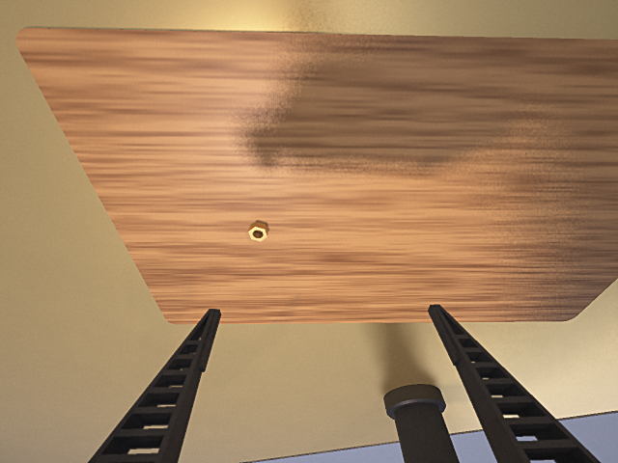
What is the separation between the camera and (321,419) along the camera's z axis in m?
0.475

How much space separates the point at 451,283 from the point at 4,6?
0.345 meters

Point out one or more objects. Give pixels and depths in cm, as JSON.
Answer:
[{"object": "nut", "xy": [257, 234], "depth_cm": 20.6}]

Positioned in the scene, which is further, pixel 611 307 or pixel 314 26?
pixel 611 307

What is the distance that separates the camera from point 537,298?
0.267 m

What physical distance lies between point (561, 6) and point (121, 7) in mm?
214

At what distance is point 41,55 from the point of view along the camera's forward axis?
13.5 centimetres

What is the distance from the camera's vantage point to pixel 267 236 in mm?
211

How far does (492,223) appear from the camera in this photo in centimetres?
20.7

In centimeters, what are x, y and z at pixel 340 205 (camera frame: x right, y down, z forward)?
(2.3, -1.9, 19.4)

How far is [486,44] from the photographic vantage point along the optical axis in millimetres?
136

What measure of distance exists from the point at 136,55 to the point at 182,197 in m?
0.084

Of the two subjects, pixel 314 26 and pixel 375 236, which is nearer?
pixel 314 26

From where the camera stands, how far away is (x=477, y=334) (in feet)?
1.018

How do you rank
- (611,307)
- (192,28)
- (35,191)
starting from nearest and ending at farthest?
(192,28) → (35,191) → (611,307)

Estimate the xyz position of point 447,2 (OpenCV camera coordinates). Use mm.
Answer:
(67, -111, 127)

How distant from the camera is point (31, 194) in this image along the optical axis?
0.186m

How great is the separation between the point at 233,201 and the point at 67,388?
428mm
